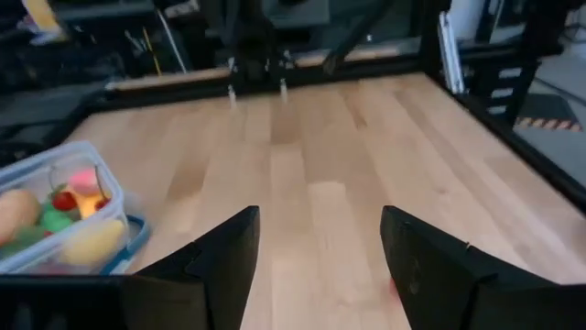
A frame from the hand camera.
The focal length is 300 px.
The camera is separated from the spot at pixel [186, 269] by 62 millimeters.
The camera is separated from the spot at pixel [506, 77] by 625 millimeters.
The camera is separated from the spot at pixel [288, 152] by 439 millimeters.
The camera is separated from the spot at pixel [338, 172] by 392 millimeters.
